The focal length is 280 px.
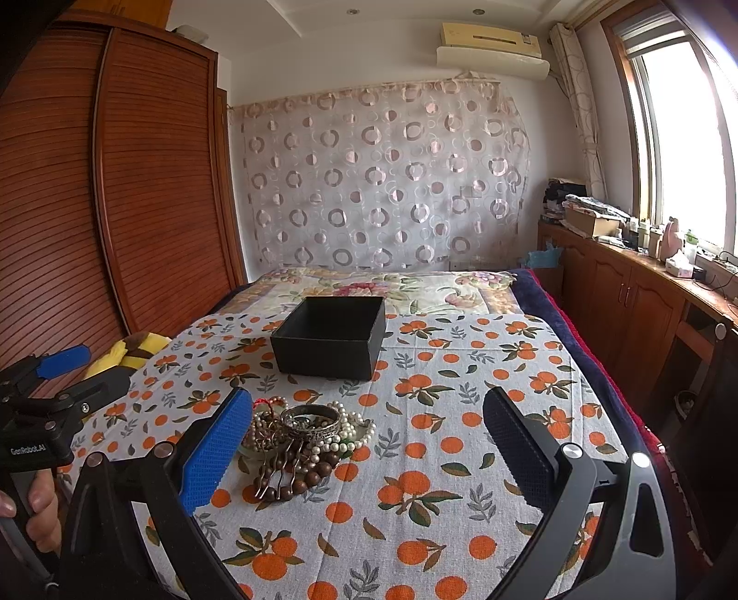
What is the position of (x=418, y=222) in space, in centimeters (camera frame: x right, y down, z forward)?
(38.3, -67.6, 206.3)

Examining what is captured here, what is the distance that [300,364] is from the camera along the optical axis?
346mm

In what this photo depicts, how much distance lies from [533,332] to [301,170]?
210.8 centimetres

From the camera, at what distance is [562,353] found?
0.335 m

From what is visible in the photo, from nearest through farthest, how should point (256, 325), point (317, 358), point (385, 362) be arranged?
1. point (317, 358)
2. point (385, 362)
3. point (256, 325)

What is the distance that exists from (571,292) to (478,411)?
5.656ft

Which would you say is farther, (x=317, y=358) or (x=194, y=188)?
(x=194, y=188)

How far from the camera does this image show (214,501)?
0.185 meters

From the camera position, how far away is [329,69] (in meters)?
1.619

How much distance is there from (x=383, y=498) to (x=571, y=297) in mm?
1861

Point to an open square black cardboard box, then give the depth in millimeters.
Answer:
(332, 341), 320 millimeters

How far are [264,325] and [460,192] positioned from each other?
1.899m

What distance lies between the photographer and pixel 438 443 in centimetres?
24.2

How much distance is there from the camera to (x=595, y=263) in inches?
47.66

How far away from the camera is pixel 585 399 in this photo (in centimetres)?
25.0

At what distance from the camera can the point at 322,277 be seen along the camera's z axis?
1509mm

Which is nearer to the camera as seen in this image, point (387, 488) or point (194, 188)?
point (387, 488)

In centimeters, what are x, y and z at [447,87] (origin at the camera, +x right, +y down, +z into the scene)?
(59.4, -166.6, 156.0)
